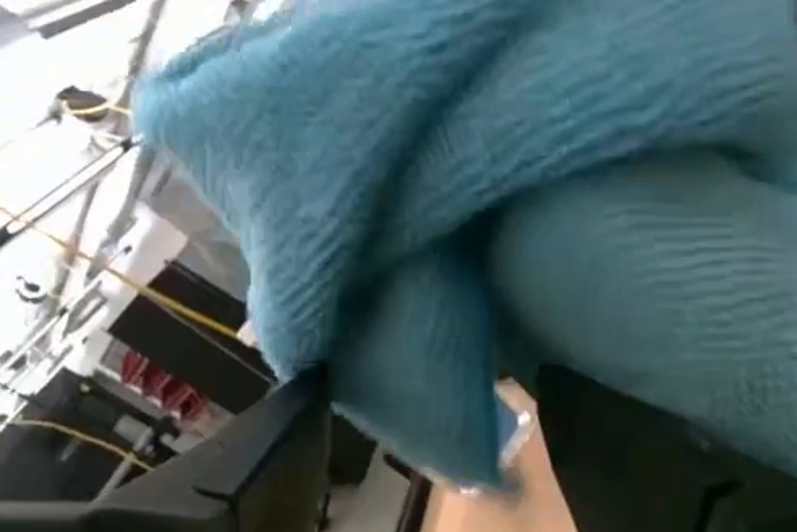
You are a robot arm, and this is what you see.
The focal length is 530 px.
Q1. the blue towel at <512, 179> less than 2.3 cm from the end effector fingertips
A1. no

